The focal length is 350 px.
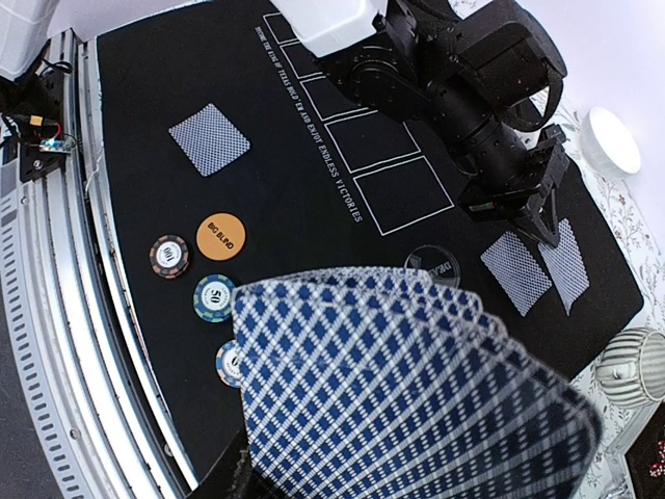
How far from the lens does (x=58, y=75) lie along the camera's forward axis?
36.3 centimetres

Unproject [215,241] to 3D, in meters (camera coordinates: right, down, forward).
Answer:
(-0.115, -0.005, 0.329)

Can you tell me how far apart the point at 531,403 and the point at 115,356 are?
34.9cm

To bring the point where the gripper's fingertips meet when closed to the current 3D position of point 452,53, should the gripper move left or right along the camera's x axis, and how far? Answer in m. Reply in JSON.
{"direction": "right", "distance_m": 0.079}

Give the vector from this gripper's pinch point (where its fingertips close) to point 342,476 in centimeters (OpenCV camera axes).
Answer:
(0.0, -1.0, -3.7)

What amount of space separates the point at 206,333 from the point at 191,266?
0.07 meters

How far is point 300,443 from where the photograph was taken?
2.28 inches

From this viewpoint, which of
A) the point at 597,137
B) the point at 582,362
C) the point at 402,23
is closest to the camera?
the point at 402,23

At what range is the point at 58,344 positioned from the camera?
10.70 inches

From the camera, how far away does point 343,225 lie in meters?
0.35

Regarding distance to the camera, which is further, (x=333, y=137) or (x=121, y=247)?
(x=333, y=137)

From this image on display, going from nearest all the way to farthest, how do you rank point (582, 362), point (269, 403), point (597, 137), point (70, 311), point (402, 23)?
1. point (269, 403)
2. point (402, 23)
3. point (70, 311)
4. point (582, 362)
5. point (597, 137)

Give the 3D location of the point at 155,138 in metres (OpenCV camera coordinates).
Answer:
(-0.206, -0.124, 0.358)

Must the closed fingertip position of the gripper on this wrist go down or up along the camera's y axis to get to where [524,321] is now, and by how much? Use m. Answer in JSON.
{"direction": "down", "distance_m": 0.030}

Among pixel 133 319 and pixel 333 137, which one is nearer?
pixel 133 319

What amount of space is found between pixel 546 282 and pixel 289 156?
32.7cm

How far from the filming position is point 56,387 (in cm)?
25.8

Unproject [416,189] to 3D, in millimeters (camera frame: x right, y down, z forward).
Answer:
(90, -63, 381)

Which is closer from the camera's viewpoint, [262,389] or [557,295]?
[262,389]

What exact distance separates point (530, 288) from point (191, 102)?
0.45 metres

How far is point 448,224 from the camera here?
37.2 centimetres

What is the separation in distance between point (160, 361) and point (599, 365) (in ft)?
1.63

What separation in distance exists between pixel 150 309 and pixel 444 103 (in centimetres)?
31.0

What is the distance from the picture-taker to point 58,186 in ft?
1.06

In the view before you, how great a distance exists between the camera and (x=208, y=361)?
0.29 m

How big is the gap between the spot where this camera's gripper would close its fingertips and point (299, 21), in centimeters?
21.5

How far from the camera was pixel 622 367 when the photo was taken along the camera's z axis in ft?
0.91
